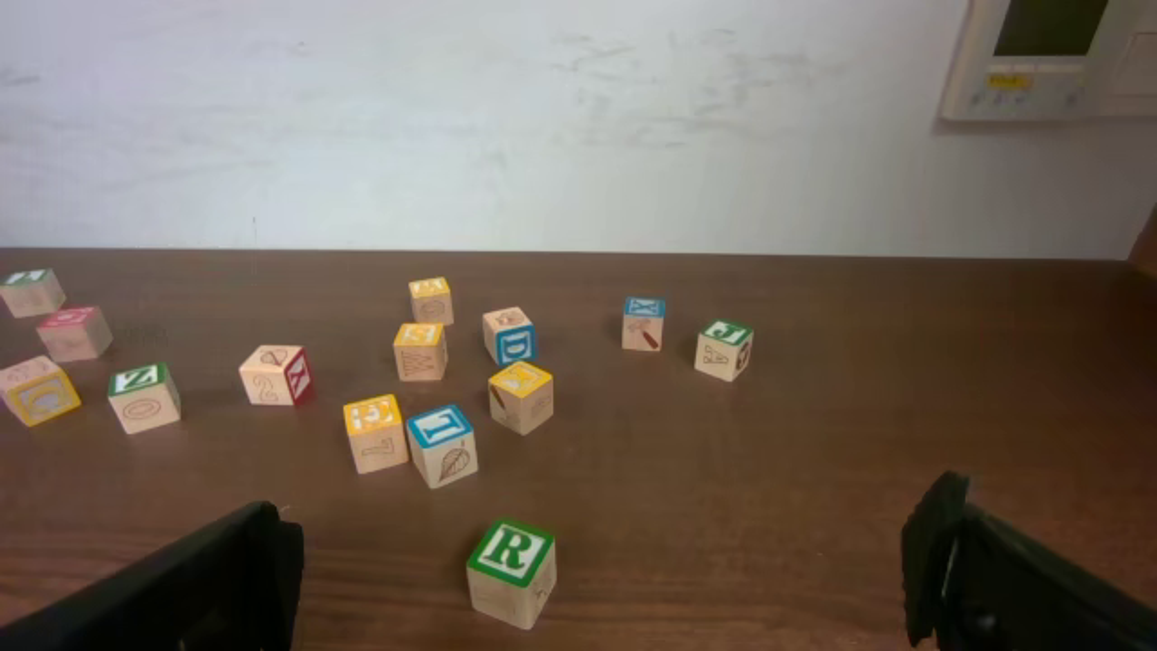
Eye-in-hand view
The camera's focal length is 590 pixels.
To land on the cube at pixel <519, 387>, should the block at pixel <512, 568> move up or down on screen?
Up.

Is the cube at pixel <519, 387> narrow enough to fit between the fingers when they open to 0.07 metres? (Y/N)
Y.

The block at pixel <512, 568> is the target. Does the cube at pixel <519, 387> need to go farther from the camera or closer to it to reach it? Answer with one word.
Closer.

